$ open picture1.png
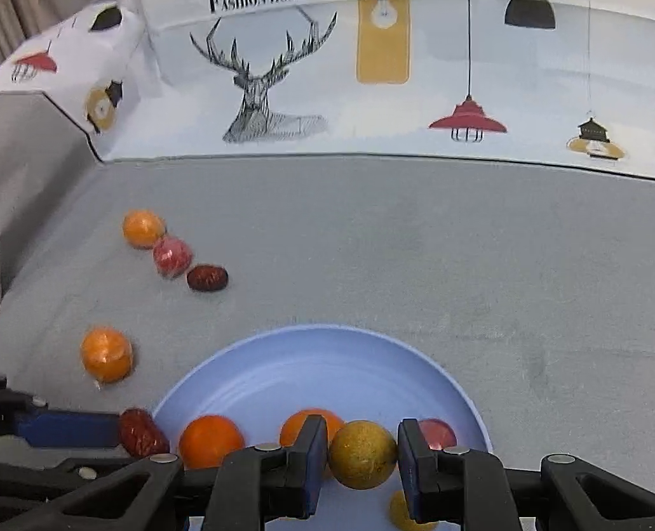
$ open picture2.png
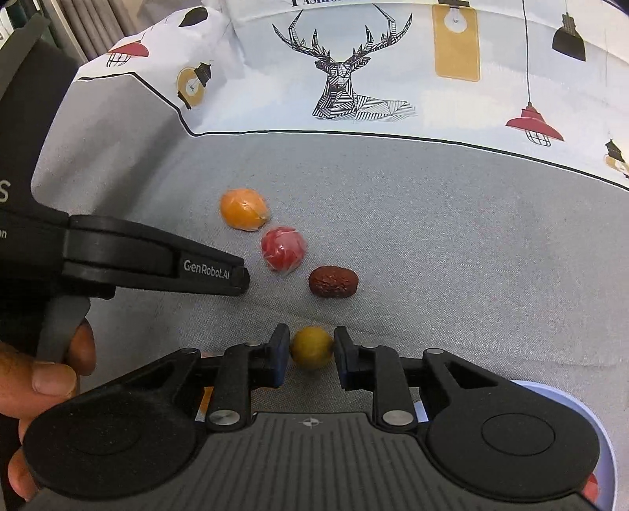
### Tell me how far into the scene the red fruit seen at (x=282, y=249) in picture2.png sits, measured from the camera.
7.9 inches

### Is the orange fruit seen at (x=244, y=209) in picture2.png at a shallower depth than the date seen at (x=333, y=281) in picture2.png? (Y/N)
N

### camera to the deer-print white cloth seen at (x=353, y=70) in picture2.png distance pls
12.8 inches

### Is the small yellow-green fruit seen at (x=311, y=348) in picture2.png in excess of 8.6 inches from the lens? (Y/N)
N

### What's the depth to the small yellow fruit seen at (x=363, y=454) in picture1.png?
5.1 inches

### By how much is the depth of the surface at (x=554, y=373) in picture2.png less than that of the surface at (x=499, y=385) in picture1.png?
5.3 inches

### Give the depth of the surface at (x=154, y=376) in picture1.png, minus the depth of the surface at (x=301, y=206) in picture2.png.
2.7 inches

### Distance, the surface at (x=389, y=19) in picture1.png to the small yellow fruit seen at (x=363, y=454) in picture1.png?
20.0 inches

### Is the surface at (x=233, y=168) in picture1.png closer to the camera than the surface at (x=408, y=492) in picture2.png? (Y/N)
N

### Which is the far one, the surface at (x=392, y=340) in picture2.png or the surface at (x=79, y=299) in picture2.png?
the surface at (x=392, y=340) in picture2.png

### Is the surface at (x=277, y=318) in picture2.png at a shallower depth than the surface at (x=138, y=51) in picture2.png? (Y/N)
Y

